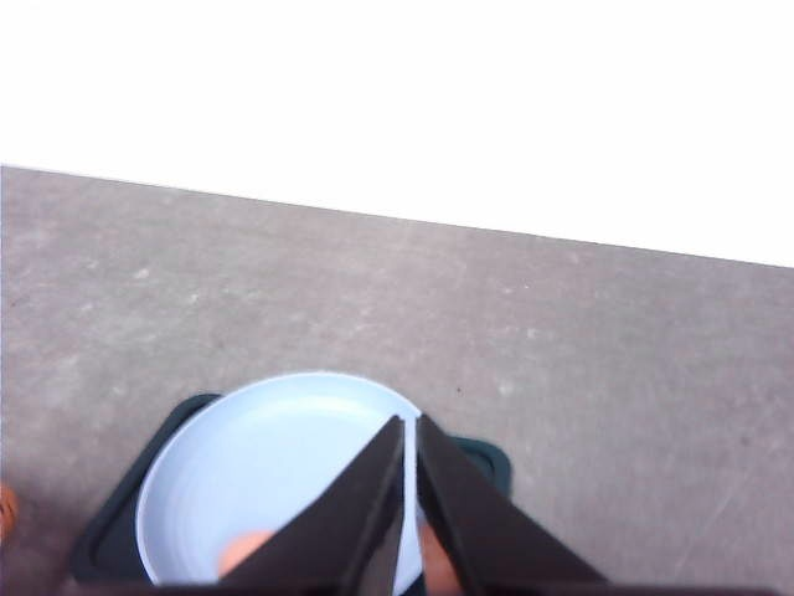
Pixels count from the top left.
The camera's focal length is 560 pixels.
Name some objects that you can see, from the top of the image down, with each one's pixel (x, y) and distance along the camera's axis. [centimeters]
1. light blue plate: [264, 451], 41.7 cm
2. orange object: [9, 503], 33.1 cm
3. black tray: [107, 549], 36.0 cm

